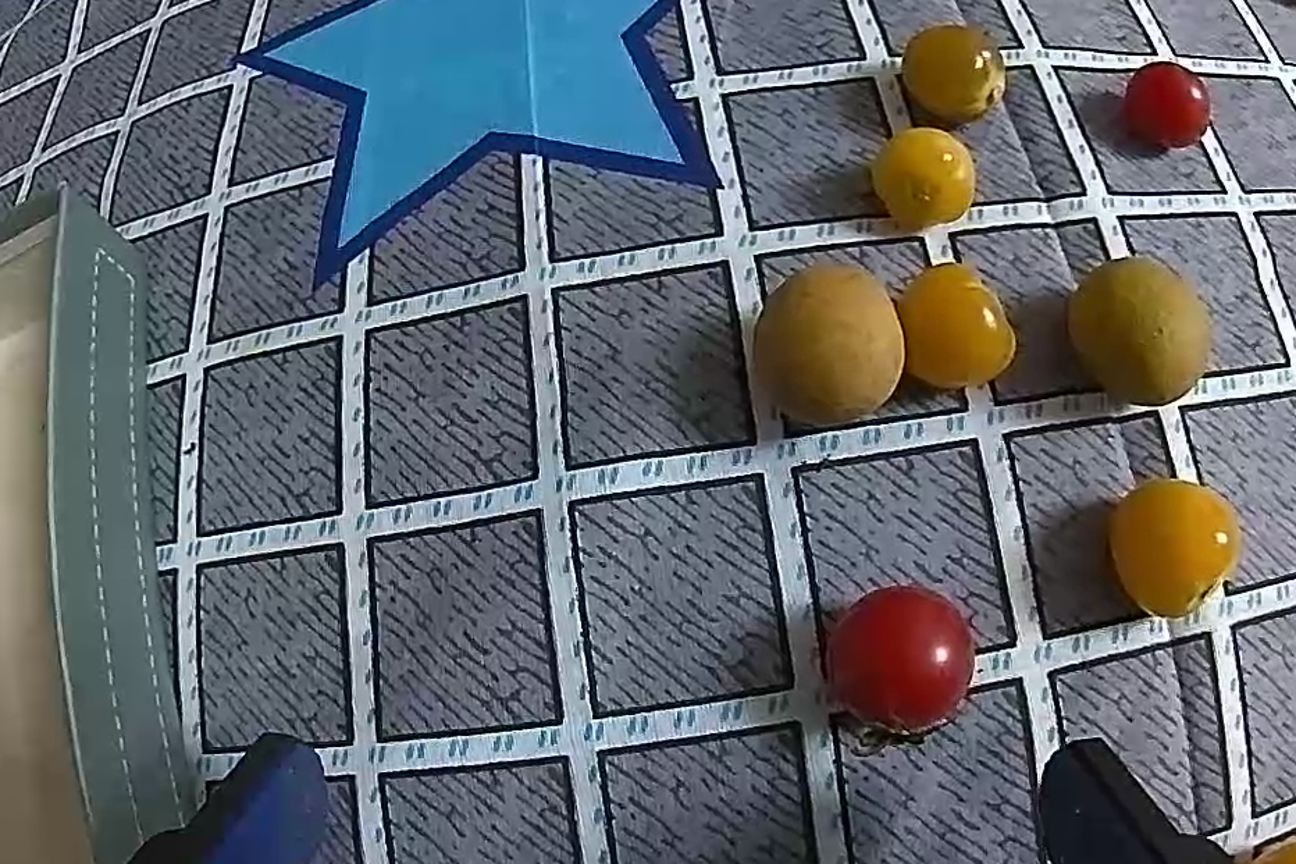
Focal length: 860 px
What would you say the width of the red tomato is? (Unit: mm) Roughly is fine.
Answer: The red tomato has a width of 24 mm.
